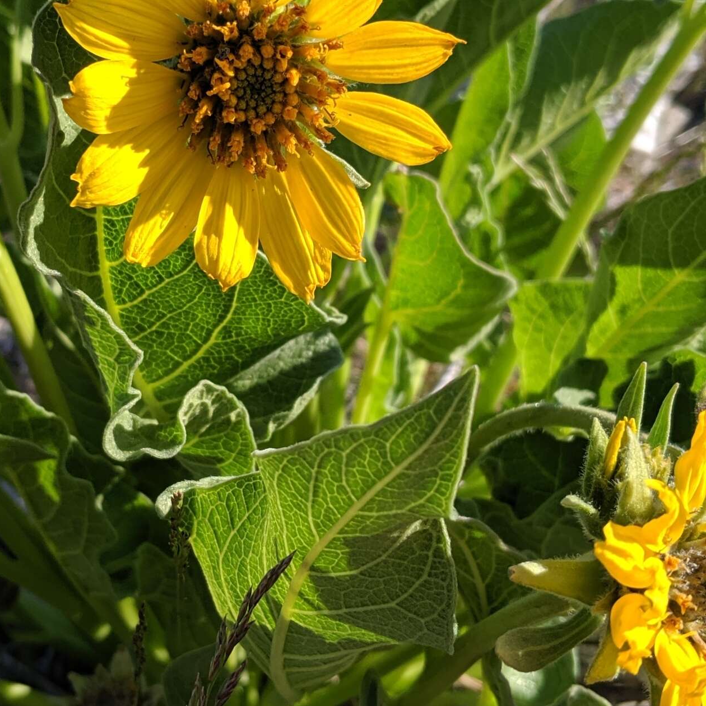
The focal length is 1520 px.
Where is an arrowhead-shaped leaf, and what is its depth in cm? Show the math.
Location: (340, 539)
Endpoints: (248, 637), (475, 388)
Size in the image = √((475 − 248)² + (637 − 388)²) = 337 px
True size ≈ 5.8 cm
Distance from the camera = focal length × true size ÷ size in the image = 1520 × 5.8 ÷ 337 = 26.2 cm
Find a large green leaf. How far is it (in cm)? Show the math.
Location: (157, 306)
Endpoints: (36, 24), (249, 454)
Size in the image = √((249 − 36)² + (454 − 24)²) = 480 px
True size ≈ 9.4 cm
Distance from the camera = focal length × true size ÷ size in the image = 1520 × 9.4 ÷ 480 = 29.8 cm
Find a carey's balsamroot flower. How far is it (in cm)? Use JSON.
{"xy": [241, 88], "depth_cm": 27.1}
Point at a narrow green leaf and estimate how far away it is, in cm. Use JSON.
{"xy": [47, 477], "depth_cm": 30.2}
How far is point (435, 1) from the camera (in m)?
0.327
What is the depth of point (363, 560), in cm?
26.3
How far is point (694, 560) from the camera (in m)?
0.245
